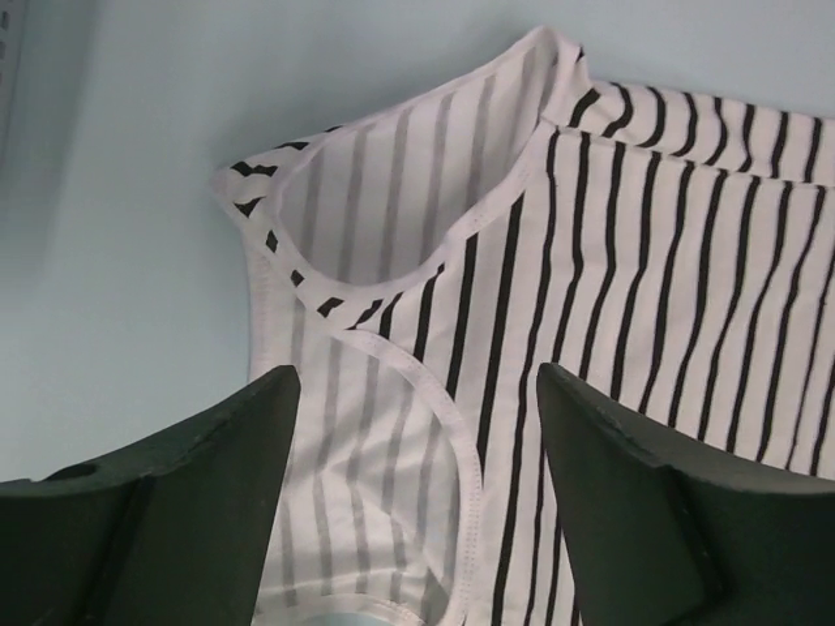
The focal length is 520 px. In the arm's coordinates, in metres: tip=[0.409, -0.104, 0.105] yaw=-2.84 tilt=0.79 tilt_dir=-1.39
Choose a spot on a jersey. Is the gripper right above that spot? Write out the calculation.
Jersey: pixel (531, 214)
Where the gripper would land: (393, 329)
Error right in the image ~ 0.063 m
Error up in the image ~ 0.052 m
Image right, in the arm's axes = (cos(yaw), sin(yaw)) = (cos(-2.84), sin(-2.84)) = (-0.955, -0.297)
Image up, in the arm's axes = (-sin(yaw), cos(yaw)) = (0.297, -0.955)
Move = error right * image right + error up * image up = 0.063 * (-0.955, -0.297) + 0.052 * (0.297, -0.955) = (-0.045, -0.068) m
New position = tip + move = (0.409, -0.104) + (-0.045, -0.068) = (0.364, -0.172) m
Length of the move = sqrt((-0.045)**2 + (-0.068)**2) = 0.082 m
Lined up (within 0.02 m)? 0.082 >= 0.02, so no
